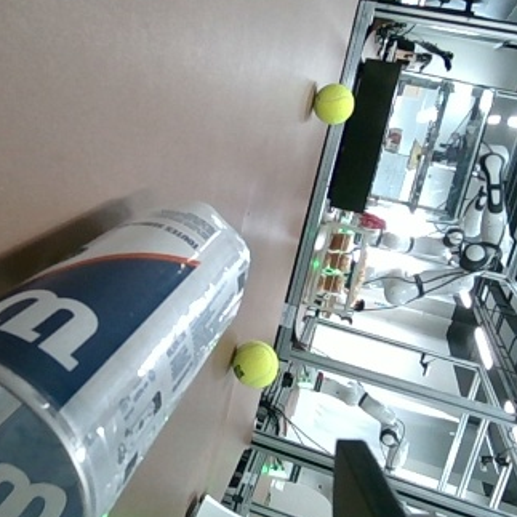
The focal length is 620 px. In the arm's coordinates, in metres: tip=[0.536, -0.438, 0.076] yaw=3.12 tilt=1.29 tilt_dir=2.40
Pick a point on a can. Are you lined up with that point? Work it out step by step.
Can: at (60, 380)
Going straight down, the gripper lands at: (99, 454)
Offset right in the image ~ 0.010 m, after correcting for the viewing angle (in raw pixels, the point is left of the landing spot)
Offset up in the image ~ 0.015 m
Image right, in the arm's axes = (cos(yaw), sin(yaw)) = (cos(3.12), sin(3.12)) = (-1.000, 0.022)
Image up, in the arm's axes = (-sin(yaw), cos(yaw)) = (-0.022, -1.000)
Move = offset right * image right + offset up * image up = 0.010 * (-1.000, 0.022) + 0.015 * (-0.022, -1.000) = (-0.010, -0.015) m
Target = tip + move = (0.536, -0.438) + (-0.010, -0.015) = (0.526, -0.453) m
Length of the move = sqrt((-0.010)**2 + (-0.015)**2) = 0.018 m
Lined up (within 0.02 m)? 0.018 < 0.02, so yes
